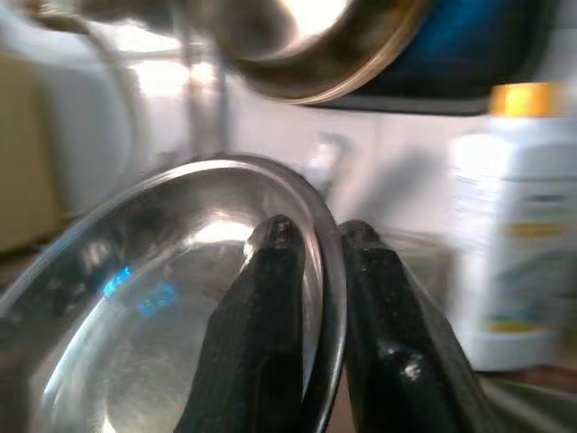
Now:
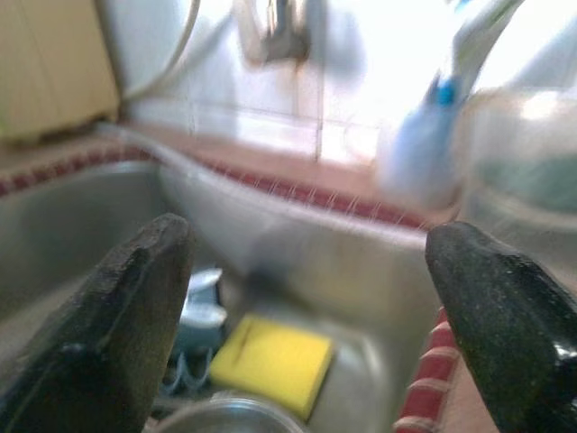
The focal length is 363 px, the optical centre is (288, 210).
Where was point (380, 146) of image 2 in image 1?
hidden
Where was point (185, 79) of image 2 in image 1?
hidden
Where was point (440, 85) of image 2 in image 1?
hidden
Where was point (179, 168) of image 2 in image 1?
hidden
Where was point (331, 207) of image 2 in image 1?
hidden
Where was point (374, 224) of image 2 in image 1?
hidden
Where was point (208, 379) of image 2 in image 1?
out of view
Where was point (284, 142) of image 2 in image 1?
hidden
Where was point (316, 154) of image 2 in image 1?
hidden
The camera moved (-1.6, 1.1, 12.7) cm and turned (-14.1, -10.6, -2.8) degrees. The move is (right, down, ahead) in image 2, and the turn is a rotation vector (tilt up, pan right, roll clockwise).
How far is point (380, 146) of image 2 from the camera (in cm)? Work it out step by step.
Match in image 1: hidden, so can't triangulate
Estimated depth ≈ 28.6 cm
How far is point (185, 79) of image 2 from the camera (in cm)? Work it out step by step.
Match in image 1: hidden, so can't triangulate
Estimated depth ≈ 45.1 cm
